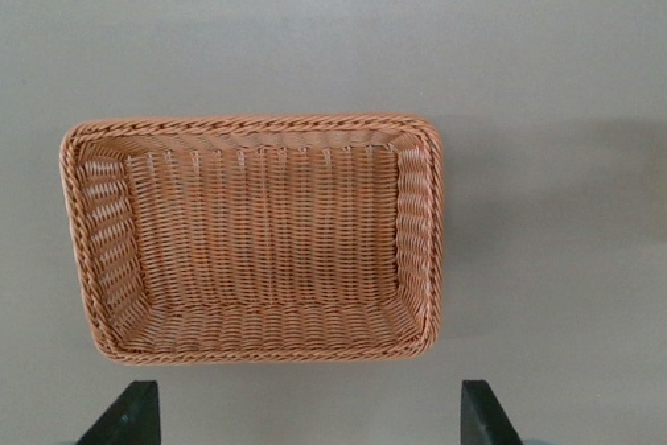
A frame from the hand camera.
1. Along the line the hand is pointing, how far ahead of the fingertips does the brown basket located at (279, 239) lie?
Approximately 0.370 meters.
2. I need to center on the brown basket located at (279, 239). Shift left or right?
Left.
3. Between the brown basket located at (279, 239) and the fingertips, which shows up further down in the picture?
The fingertips.
